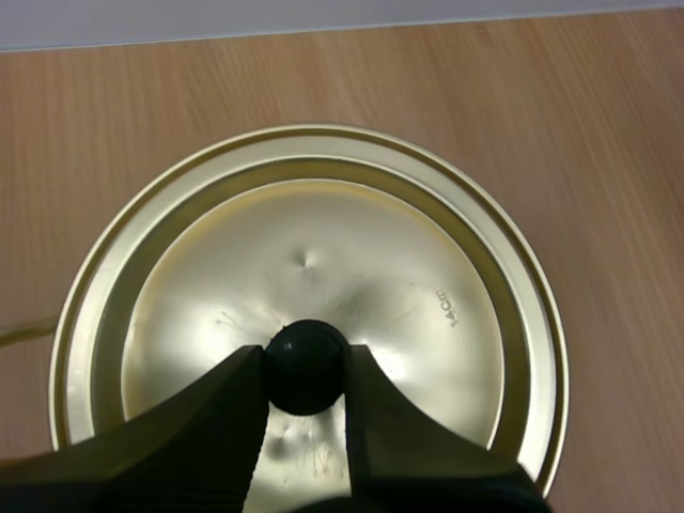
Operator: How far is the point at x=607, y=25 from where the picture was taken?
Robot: 345mm
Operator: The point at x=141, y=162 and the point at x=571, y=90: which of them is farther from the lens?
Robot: The point at x=571, y=90
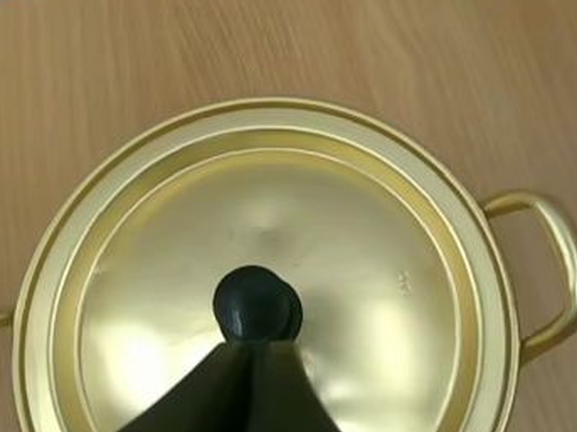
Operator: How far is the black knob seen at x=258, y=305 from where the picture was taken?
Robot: 198mm
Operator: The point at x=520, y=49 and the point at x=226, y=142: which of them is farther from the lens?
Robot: The point at x=520, y=49
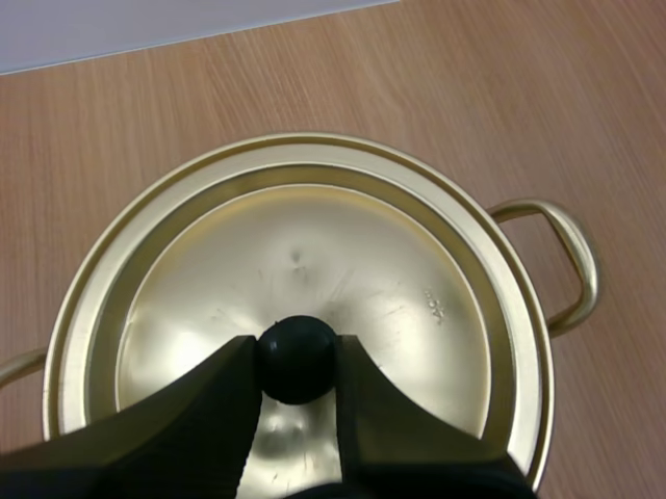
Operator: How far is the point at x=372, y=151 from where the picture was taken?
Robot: 166mm
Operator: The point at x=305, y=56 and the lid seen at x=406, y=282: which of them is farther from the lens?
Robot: The point at x=305, y=56
